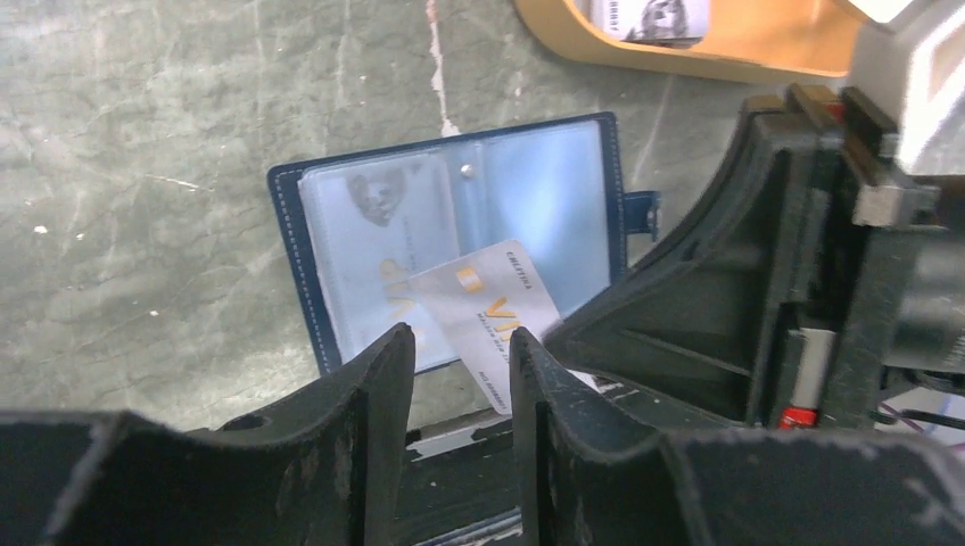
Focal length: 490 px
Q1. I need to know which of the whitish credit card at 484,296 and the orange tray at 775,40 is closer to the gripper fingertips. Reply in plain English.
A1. The whitish credit card is nearest.

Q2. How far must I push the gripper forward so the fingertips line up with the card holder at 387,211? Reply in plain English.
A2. 0.064 meters.

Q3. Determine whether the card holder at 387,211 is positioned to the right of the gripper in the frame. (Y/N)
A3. N

